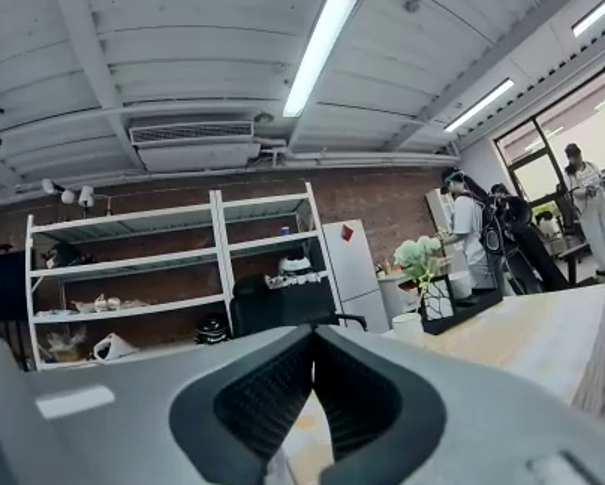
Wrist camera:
### Can you see the cup?
yes

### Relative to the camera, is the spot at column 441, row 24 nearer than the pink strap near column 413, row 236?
This image doesn't seem to have a pink strap in it.

### i need the depth for the spot at column 307, row 217
Round it. Use a full sentence.
In this image, the depth of the spot at column 307, row 217 is roughly 2.8 m.

